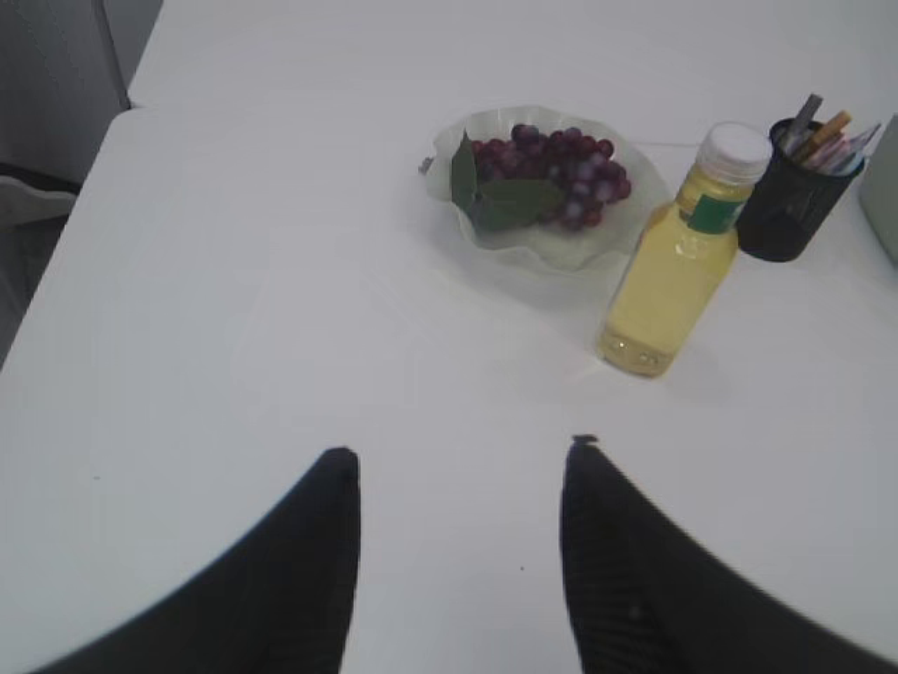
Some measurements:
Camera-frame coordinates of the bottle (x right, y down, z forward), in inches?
(6.0, -1.5, 17.8)
